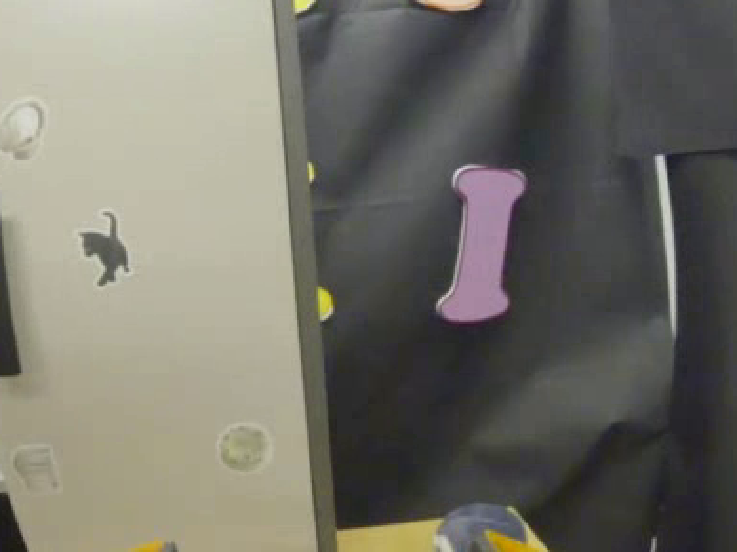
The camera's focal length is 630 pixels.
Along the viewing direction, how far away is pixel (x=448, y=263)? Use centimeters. 105.0 cm.
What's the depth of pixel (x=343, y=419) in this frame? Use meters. 1.036 m.
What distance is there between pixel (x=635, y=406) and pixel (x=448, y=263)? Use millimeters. 497 mm.
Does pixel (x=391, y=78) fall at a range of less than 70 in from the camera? Yes.
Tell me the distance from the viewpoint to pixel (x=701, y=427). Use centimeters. 91.0 cm.
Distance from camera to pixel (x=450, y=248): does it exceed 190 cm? No.
